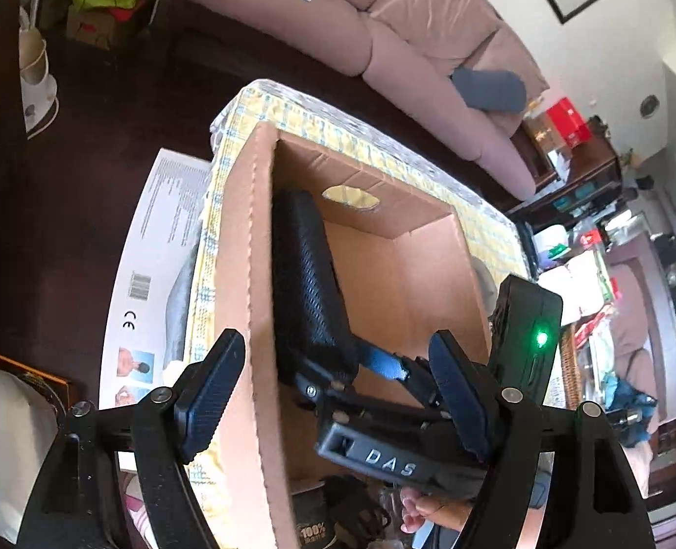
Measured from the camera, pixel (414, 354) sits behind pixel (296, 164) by 88 mm.
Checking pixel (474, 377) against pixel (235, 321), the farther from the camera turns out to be pixel (235, 321).
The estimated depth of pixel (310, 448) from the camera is 210 mm.
